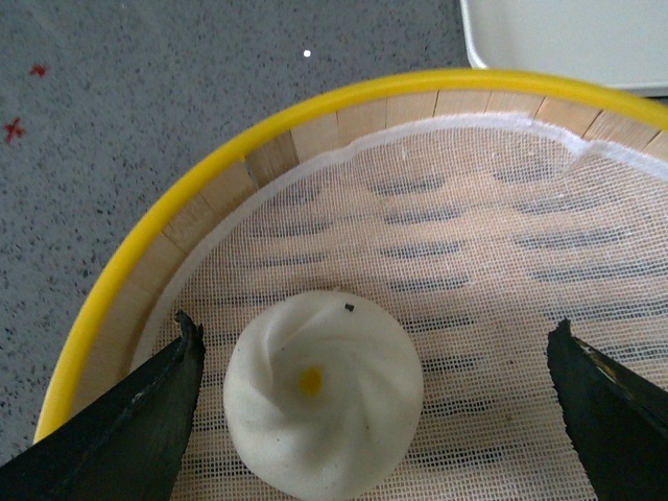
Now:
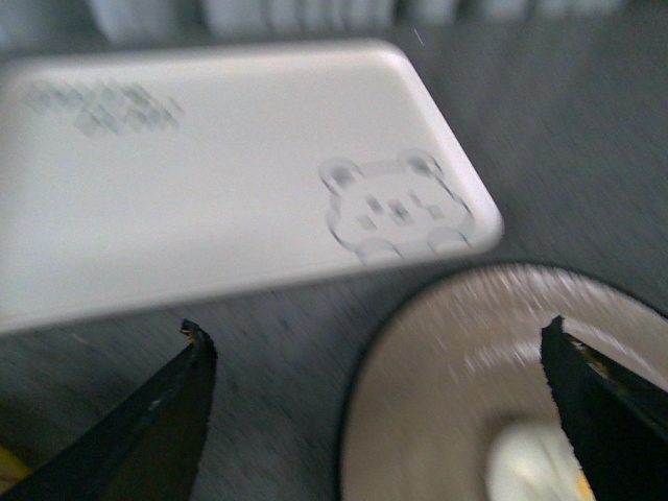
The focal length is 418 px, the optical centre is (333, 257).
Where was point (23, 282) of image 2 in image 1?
[587, 72]
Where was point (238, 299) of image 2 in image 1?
out of view
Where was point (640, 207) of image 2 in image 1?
out of view
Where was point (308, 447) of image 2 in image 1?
out of view
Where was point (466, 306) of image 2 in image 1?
out of view
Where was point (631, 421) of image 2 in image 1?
on the gripper
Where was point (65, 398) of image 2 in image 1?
out of view
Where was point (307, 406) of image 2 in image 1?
out of view
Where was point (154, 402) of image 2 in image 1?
on the gripper
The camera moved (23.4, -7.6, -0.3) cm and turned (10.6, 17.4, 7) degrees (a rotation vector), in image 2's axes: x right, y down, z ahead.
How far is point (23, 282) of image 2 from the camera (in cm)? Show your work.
In image 1: (587, 72)
Lens distortion: small
Corrected for the turn = (587, 72) rotated by (-10.6, -17.4, -7) degrees = (412, 156)
Parallax in x = 412 - 23 = 389 px
Pixels from centre = 412 - 333 = 79 px
Depth = (focal length * move right - pixels from centre * move ahead) / parallax = (418 * 23.4 - 79 * (-0.3)) / 389 = (9781.2 - (-23.7)) / 389 = 9804.9 / 389 = 25.2 cm
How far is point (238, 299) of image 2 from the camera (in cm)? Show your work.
In image 1: out of view, so can't triangulate
Depth: about 26.6 cm
